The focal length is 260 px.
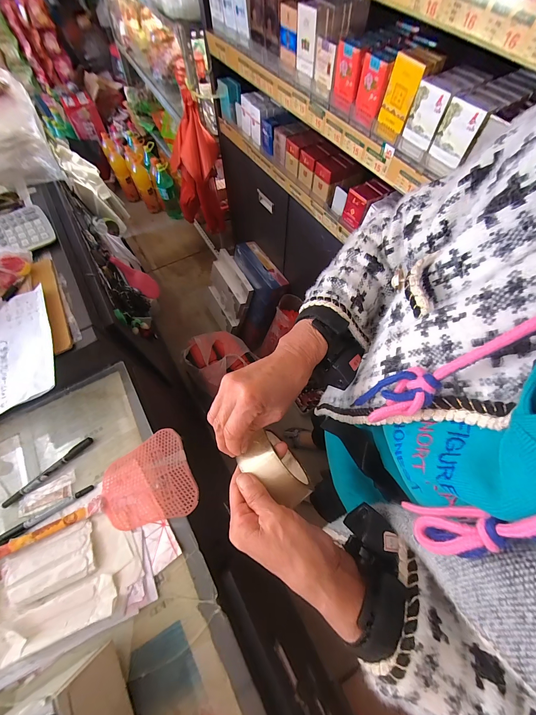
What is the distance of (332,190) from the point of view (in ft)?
2.156

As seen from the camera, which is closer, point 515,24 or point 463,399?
point 463,399

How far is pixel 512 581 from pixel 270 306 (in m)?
1.020

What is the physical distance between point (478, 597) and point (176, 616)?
1.181ft

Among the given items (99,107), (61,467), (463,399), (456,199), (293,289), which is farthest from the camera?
(99,107)

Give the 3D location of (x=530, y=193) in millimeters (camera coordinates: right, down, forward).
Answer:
(156, -97, 157)

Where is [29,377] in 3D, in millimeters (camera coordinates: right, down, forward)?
(-340, 29, 377)

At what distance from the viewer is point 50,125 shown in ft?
5.704

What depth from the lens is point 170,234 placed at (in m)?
1.627

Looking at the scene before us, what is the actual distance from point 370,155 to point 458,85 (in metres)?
0.153

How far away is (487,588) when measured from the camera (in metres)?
0.157

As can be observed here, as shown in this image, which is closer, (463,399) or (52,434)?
(463,399)

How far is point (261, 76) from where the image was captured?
0.651 metres

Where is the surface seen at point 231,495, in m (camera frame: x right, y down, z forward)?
(-0.035, 0.132, 0.254)

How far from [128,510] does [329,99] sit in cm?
81.3

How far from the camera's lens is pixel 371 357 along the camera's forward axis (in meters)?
0.279

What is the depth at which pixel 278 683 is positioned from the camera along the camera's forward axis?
356 millimetres

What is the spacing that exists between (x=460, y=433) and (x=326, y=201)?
2.197ft

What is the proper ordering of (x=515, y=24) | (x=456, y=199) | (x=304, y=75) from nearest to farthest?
(x=456, y=199) < (x=515, y=24) < (x=304, y=75)

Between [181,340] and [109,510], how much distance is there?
3.608 feet

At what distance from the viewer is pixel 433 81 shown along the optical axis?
0.383 meters

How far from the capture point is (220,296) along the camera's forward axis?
4.145 ft

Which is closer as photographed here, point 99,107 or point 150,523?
point 150,523
